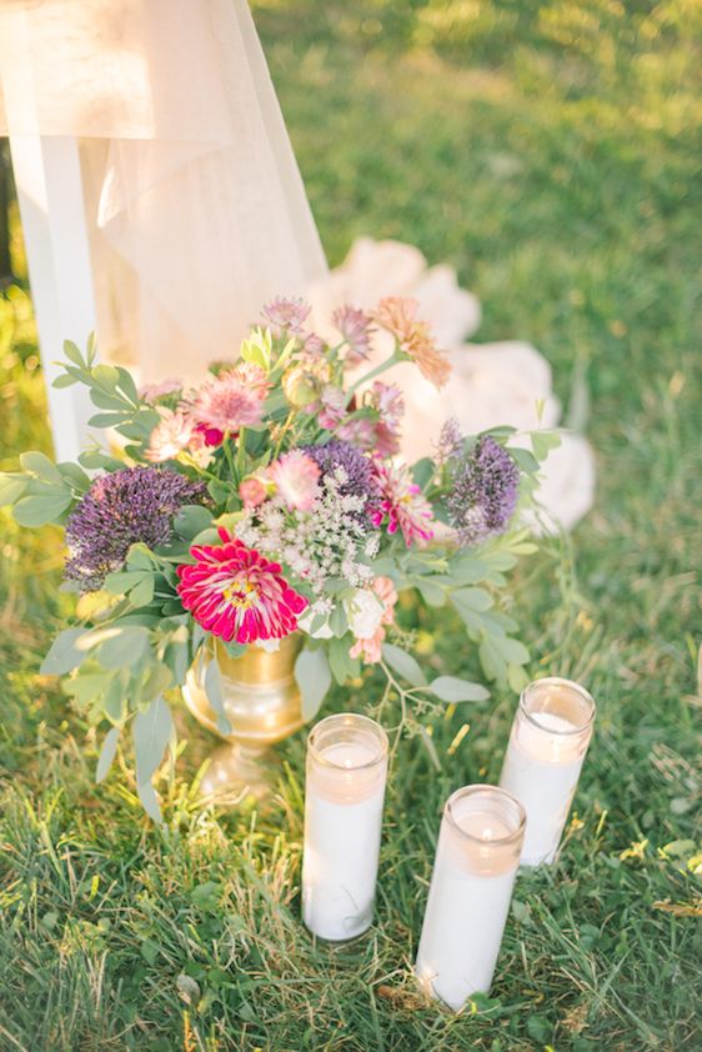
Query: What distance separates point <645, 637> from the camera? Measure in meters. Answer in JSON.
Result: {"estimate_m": 1.859}
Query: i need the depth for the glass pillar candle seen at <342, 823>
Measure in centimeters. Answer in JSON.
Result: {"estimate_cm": 140.4}
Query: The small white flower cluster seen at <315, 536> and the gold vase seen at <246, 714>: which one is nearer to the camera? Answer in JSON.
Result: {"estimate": "small white flower cluster"}
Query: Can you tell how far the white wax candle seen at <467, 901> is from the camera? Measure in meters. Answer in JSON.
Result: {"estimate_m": 1.355}
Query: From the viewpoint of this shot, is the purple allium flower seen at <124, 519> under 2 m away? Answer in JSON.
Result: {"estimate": true}
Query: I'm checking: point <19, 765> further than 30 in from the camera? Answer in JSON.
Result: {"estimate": true}
